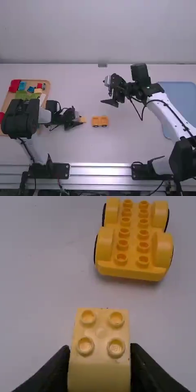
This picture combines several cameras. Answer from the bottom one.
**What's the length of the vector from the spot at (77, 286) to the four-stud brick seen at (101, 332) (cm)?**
5.5 cm

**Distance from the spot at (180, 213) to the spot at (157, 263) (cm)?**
11.9 cm

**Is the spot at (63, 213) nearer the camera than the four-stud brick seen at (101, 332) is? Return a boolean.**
False

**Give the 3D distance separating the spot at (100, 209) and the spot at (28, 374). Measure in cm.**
18.6 cm

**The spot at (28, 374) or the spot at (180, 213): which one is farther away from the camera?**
The spot at (180, 213)

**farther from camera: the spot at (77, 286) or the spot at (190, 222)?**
The spot at (190, 222)

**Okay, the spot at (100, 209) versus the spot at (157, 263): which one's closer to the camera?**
The spot at (157, 263)

